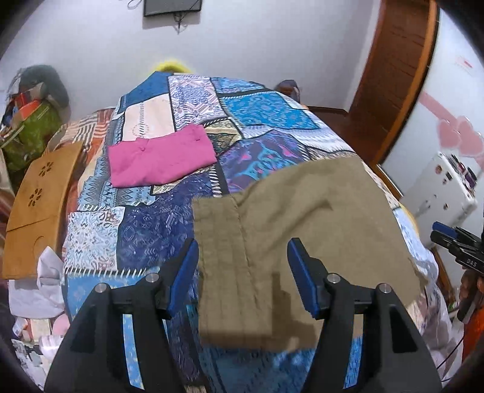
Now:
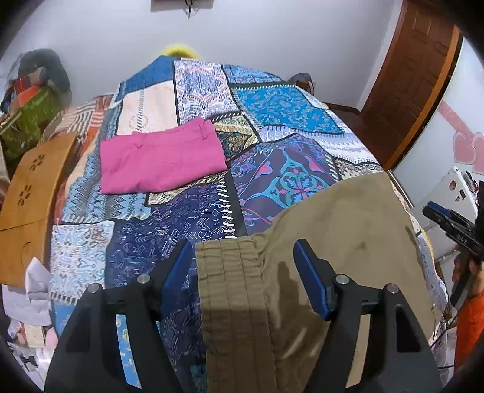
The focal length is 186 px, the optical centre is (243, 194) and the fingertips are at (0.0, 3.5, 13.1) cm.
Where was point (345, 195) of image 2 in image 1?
[313, 171]
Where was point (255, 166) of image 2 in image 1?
[238, 155]
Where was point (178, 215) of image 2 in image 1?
[178, 196]
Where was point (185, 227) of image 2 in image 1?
[184, 202]
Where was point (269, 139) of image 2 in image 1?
[250, 136]
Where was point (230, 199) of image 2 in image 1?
[219, 179]
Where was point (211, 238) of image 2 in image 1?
[205, 205]
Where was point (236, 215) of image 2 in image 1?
[223, 190]
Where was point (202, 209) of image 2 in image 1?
[197, 188]
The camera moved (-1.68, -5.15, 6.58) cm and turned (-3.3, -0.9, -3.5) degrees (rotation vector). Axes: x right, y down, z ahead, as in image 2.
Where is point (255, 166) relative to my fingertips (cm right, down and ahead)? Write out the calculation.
Same point in image 1: (238, 155)
Lens distortion: small
Without the rotation = (238, 155) rotated by (3.3, 0.9, 3.5) degrees = (244, 144)
Shift in y = 144 - 166 = -22 px
Pixels from centre = 144 - 194 = -50 px
Depth = (focal length · move down - pixels from centre · move ahead) / shift = (186 · (-5.15) - (-50) · 6.58) / (-22) = (-957.9 - (-329)) / (-22) = -628.9 / (-22) = 28.6 cm
Right of the camera = (x - centre x) · depth / focal length = (255 - 243) · 28.6 / 186 = 1.8 cm
Down from the camera = (y - centre y) · depth / focal length = (166 - 194) · 28.6 / 186 = -4.3 cm
Offset = (right, down, depth) - fingertips = (1.8, -4.3, 28.6) - (0.0, 3.5, 13.1) = (1.8, -7.8, 15.5) cm
Would the fingertips close on that exact spot? no
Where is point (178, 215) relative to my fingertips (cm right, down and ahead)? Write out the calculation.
Same point in image 1: (178, 196)
Lens distortion: small
Without the rotation = (178, 196) rotated by (3.3, 0.9, 3.5) degrees = (181, 181)
Shift in y = 181 - 215 = -34 px
Pixels from centre = 181 - 194 = -13 px
Depth = (focal length · move down - pixels from centre · move ahead) / shift = (186 · (-5.15) - (-13) · 6.58) / (-34) = (-957.9 - (-85.54)) / (-34) = -872.36 / (-34) = 25.7 cm
Right of the camera ≈ -9.4 cm
Down from the camera ≈ 3.0 cm
Offset = (right, down, depth) - fingertips = (-9.4, 3.0, 25.7) - (0.0, 3.5, 13.1) = (-9.4, -0.5, 12.6) cm
Would the fingertips close on that exact spot? no
